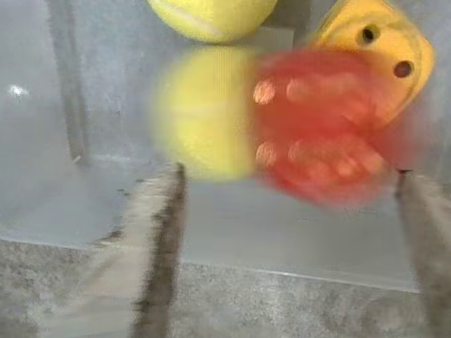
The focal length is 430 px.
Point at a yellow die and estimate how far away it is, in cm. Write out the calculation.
Location: (364, 26)
Endpoints: (332, 7), (420, 89)
Span in the image = sqrt((420 - 332)^2 + (89 - 7)^2) = 120 px
Physical span: about 5.3 cm
Distance from the camera = focal length * physical span / span in the image = 430 * 5.3 / 120 = 19.0 cm
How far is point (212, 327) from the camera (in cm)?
33.9
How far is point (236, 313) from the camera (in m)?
0.329
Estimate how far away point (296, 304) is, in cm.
31.6
